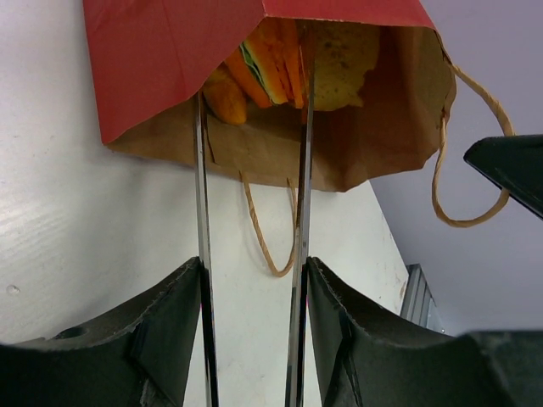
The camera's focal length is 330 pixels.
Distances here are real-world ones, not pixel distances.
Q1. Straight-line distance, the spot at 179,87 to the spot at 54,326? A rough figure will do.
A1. They're about 5in apart.

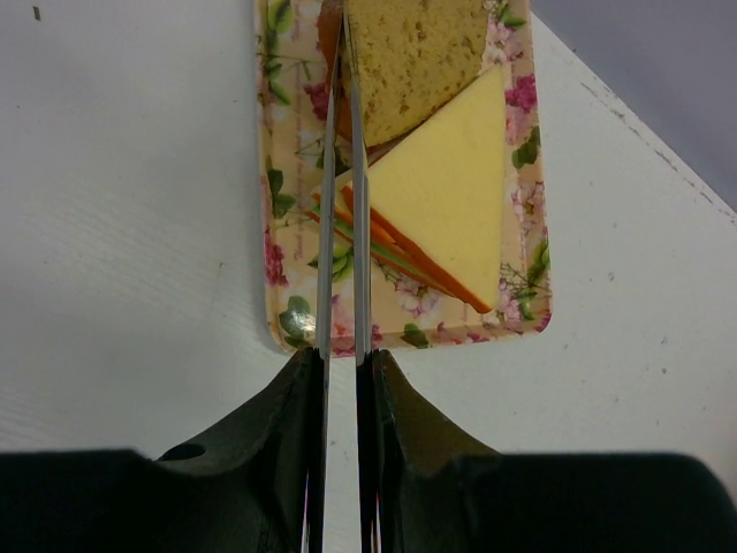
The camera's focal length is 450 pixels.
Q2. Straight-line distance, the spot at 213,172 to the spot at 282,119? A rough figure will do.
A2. They're about 2in apart.

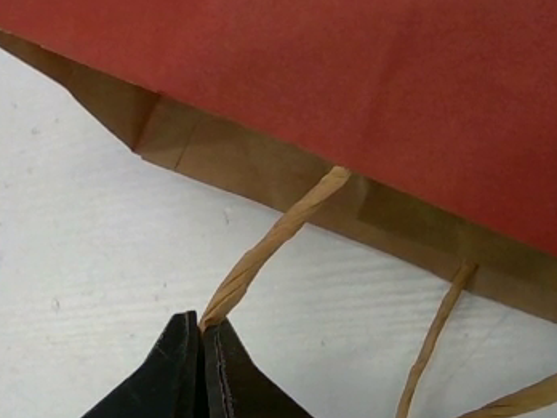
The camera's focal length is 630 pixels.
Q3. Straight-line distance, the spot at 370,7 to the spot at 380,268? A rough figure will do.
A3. They're about 5in apart.

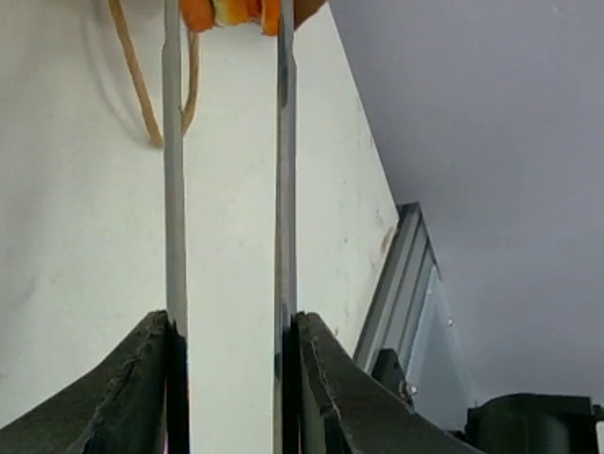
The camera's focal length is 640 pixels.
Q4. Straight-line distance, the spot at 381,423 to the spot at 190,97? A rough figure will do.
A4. They're about 10in apart.

